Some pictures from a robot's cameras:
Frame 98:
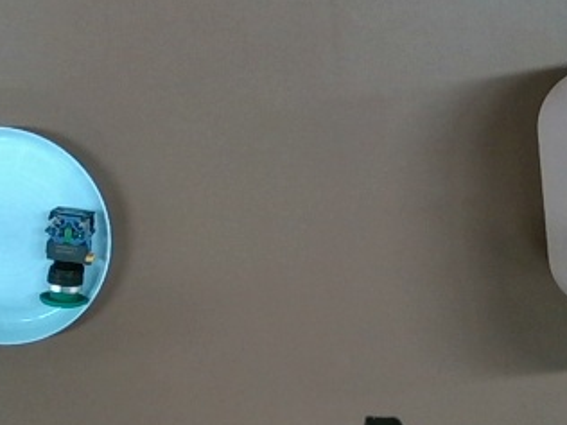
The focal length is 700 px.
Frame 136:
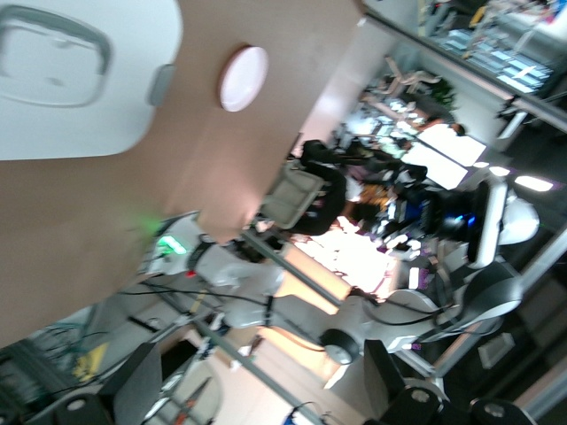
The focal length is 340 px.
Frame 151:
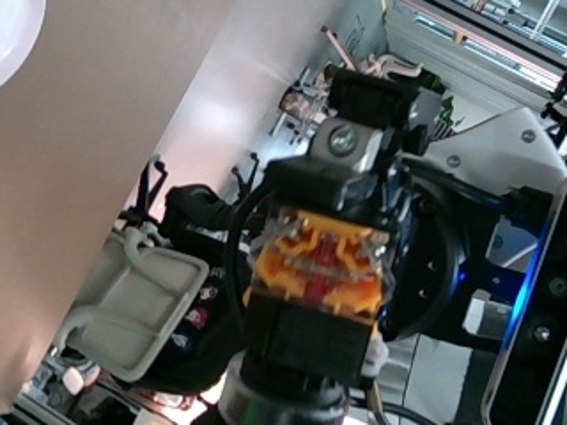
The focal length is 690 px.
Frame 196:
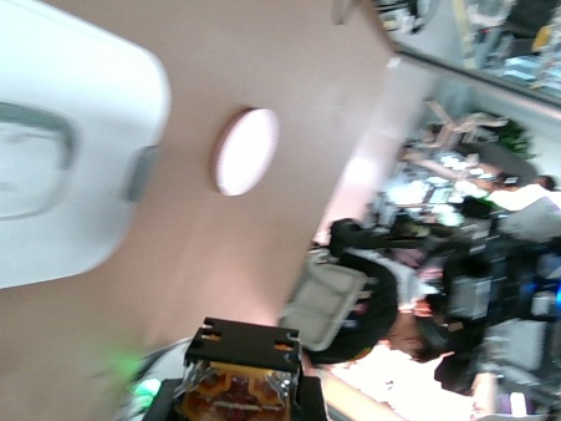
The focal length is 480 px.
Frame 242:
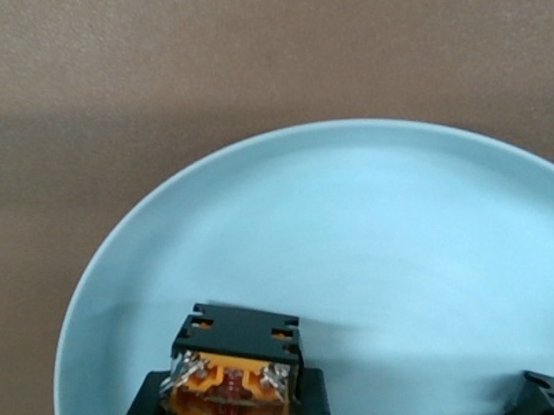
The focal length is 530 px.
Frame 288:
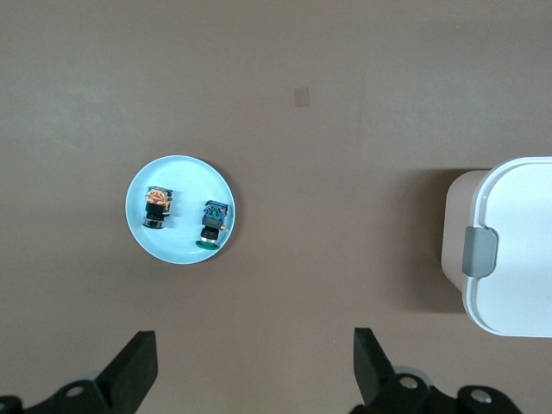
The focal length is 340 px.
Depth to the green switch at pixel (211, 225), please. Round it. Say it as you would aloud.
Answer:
fifty-five centimetres
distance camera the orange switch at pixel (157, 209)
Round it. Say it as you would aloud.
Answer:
fifty-five centimetres
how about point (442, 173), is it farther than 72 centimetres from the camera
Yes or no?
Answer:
no
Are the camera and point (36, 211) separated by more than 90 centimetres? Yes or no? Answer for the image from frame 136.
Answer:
no
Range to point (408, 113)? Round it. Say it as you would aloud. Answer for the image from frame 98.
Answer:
fifty-seven centimetres
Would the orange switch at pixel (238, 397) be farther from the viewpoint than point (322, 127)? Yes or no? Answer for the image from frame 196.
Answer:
no
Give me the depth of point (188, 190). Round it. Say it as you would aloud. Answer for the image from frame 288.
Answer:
fifty-seven centimetres
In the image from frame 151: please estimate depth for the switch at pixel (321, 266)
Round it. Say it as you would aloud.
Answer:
twenty-five centimetres
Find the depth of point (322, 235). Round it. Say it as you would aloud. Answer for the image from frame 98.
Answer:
fifty-nine centimetres
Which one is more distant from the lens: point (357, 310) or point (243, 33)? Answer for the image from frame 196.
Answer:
point (357, 310)
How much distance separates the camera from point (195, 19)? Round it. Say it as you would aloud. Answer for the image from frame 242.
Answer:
fifteen centimetres
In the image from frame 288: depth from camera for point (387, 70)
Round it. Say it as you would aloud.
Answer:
fifty-three centimetres
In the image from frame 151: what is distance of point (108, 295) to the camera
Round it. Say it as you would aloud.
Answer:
two hundred one centimetres
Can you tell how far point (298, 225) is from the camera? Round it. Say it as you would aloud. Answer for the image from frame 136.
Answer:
two hundred twenty centimetres
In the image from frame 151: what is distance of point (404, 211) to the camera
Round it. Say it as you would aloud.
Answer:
twenty-nine centimetres
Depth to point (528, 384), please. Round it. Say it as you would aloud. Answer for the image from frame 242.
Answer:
fifteen centimetres
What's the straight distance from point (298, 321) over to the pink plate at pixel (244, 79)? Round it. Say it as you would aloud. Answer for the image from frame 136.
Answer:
sixty-seven centimetres
